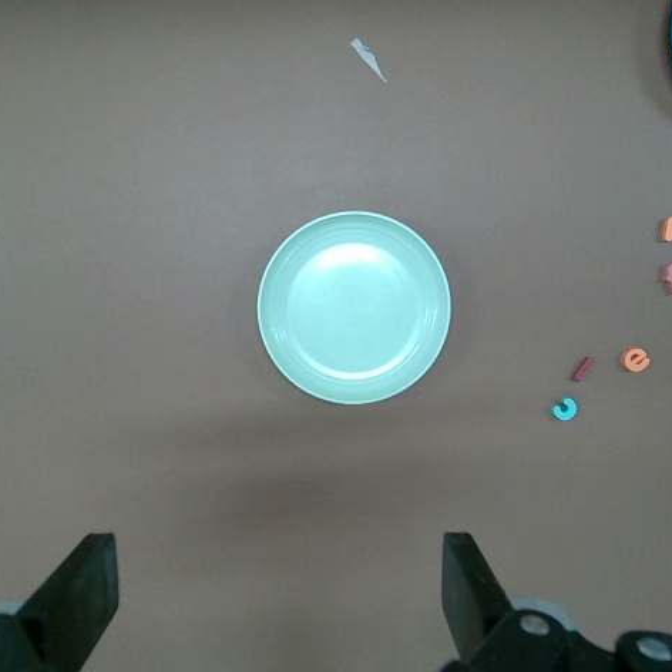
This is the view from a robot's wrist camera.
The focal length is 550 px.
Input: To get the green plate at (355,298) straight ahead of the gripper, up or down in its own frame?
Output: It's up in the gripper's frame.
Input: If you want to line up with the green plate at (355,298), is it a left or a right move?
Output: Right for the green plate at (355,298).
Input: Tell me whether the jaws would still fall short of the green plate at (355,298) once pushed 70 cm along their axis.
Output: Nope
